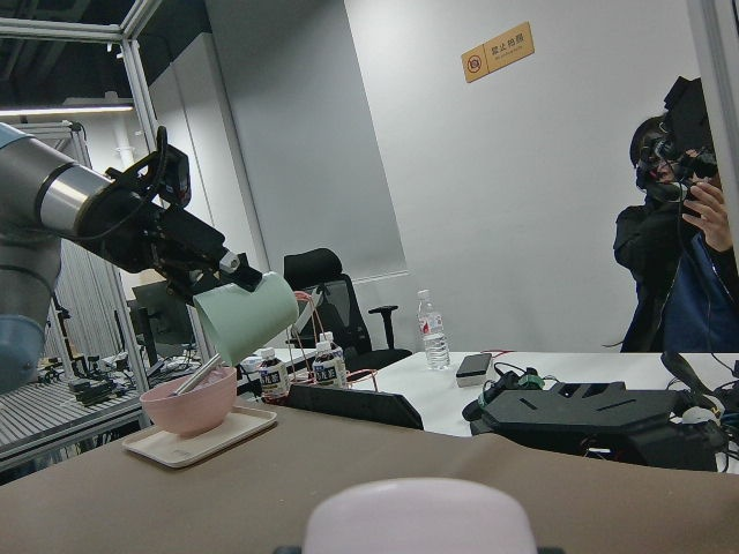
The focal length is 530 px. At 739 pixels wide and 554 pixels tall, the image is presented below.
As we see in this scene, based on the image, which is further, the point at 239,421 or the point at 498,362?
the point at 498,362

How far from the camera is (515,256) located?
2.865 metres

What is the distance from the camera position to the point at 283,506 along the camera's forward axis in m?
0.674

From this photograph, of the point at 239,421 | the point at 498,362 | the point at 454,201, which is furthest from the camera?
the point at 454,201

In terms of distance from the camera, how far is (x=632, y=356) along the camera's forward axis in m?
1.241

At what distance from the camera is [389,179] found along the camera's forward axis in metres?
3.426

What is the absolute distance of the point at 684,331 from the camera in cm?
144.9

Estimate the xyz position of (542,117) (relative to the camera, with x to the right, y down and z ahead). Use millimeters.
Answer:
(833, -770, 2598)

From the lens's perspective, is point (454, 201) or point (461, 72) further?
point (454, 201)

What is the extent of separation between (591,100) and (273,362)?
1.970 metres

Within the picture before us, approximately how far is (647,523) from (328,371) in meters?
0.723

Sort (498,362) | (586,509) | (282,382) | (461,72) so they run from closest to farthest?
(586,509) → (282,382) → (498,362) → (461,72)

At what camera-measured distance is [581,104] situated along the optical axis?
2.448 meters

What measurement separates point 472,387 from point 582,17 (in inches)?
75.28

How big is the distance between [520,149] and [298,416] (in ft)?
6.929

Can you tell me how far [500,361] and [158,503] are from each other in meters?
0.928

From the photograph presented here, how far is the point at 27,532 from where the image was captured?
0.783 metres

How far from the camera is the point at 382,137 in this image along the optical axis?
340.3 centimetres

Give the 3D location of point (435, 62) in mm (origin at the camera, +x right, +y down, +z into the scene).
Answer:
(363, -1189, 2987)

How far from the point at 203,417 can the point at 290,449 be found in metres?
0.278

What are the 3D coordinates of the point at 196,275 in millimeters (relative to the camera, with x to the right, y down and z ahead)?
(-190, 0, 582)

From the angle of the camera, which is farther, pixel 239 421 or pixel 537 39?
pixel 537 39

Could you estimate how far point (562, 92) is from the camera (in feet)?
8.201
